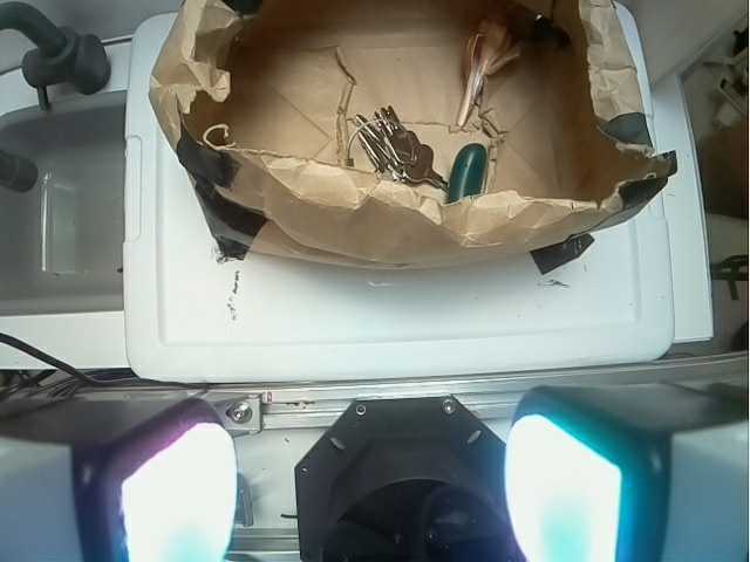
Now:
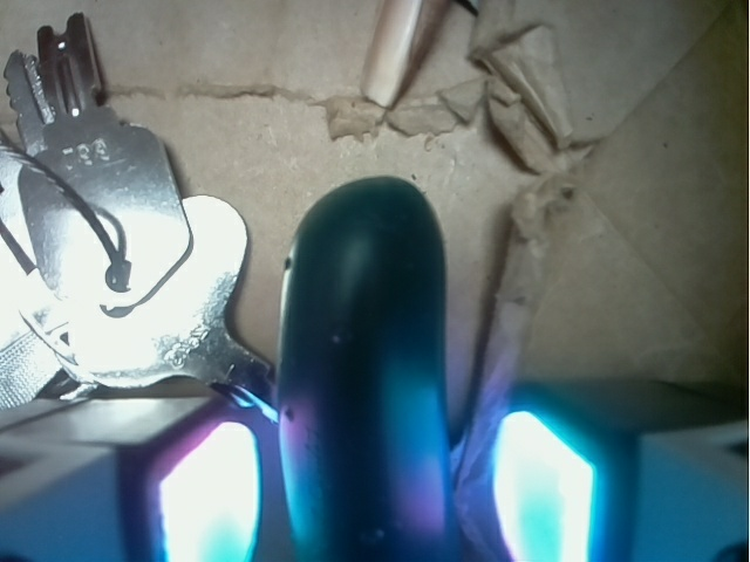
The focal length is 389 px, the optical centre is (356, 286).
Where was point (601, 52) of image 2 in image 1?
[507, 112]
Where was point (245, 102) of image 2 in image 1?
[430, 125]
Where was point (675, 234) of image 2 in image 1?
[527, 150]
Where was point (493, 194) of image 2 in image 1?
[485, 143]
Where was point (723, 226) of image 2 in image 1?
[540, 147]
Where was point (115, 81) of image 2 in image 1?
[400, 120]
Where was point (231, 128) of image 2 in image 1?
[427, 131]
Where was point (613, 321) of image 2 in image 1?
[514, 169]
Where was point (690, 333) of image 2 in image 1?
[534, 171]
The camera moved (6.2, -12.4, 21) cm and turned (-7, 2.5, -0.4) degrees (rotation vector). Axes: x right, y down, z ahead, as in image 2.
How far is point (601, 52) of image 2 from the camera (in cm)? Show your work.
Same point in image 1: (507, 112)
Lens distortion: too large to triangulate
Depth by eye: about 5.7 cm
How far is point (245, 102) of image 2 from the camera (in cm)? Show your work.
Same point in image 1: (430, 125)
Lens distortion: small
With the camera's turn undone = (430, 125) rotated by (7, -2.5, 0.4) degrees = (418, 68)
Disparity in x = 418 - 245 = 173 px
Pixels from centre = 418 - 356 = 62 px
Depth = (focal length * move right - pixels from centre * move ahead) / disparity = (389 * 6.2 - 62 * 21) / 173 = (2411.8 - 1302) / 173 = 1109.8 / 173 = 6.4 cm
